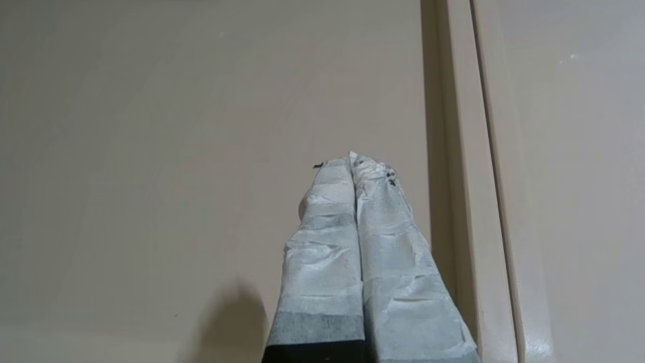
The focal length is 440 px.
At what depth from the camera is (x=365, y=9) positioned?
317 mm

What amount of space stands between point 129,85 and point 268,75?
8.7cm

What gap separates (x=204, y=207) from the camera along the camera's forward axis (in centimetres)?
22.5

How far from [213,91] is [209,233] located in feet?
0.33

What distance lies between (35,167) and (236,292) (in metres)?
0.14

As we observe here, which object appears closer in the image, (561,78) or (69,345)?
(69,345)

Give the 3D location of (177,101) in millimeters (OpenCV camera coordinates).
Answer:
(-88, -49, 268)

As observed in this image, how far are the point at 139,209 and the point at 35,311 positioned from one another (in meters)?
0.07

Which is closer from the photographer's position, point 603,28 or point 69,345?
point 69,345

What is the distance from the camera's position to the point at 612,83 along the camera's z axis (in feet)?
0.93

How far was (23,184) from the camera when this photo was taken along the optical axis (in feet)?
0.77

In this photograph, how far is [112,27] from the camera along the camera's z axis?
1.015 feet

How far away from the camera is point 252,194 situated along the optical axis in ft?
0.75

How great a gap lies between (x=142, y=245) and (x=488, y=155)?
18.0cm

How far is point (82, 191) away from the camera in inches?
9.13

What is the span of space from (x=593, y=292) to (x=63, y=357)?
24.2 cm

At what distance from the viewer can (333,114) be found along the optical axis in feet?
0.85

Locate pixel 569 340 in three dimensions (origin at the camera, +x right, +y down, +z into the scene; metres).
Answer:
(0.112, 0.073, 0.198)

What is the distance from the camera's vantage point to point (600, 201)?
0.766 feet

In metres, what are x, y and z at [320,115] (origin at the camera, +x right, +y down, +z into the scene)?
(-0.001, -0.039, 0.260)

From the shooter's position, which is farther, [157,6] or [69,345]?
[157,6]
